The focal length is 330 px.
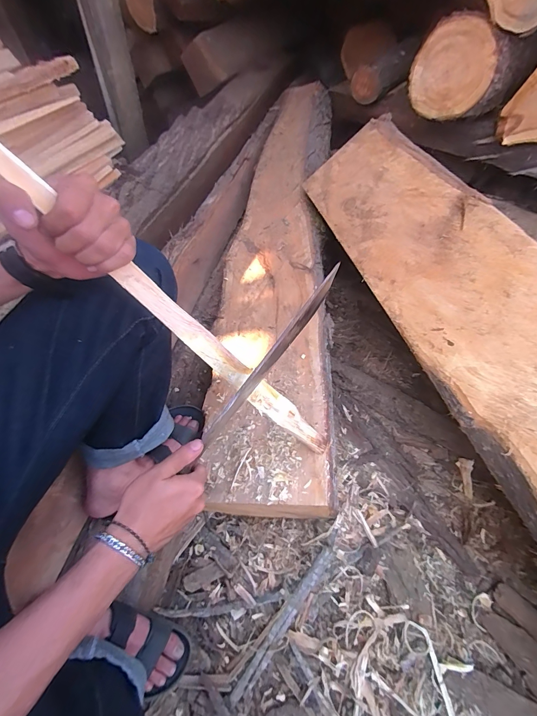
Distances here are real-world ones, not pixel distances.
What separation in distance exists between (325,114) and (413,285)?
103.6cm

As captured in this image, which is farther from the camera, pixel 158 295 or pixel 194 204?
pixel 194 204

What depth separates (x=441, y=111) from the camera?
879mm

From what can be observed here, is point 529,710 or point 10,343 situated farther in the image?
point 529,710

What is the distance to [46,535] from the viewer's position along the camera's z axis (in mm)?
548

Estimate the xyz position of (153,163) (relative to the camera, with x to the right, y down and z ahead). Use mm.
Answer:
(-376, -639, 1081)

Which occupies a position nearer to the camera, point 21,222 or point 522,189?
point 21,222

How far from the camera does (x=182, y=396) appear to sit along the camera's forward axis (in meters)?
0.803

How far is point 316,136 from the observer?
121.8cm

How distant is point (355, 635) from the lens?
1.966 ft

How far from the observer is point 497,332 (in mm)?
579

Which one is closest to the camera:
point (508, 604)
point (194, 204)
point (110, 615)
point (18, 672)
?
point (18, 672)

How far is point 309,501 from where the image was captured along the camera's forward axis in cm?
56.6

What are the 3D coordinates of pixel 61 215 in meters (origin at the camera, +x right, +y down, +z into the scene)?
(-0.163, -0.113, 0.261)

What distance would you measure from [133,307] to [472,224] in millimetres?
671

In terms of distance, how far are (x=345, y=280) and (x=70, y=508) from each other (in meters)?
1.081

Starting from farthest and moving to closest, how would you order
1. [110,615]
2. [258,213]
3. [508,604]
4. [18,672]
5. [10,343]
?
[258,213] → [508,604] → [110,615] → [10,343] → [18,672]

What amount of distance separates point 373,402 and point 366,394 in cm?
2.7

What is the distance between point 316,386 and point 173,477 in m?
0.381

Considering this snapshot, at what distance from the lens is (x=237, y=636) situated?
62.4 cm

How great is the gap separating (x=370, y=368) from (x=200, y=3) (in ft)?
5.794

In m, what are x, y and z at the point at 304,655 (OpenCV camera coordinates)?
(0.066, 0.545, 0.594)

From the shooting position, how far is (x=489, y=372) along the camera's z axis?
0.571 m
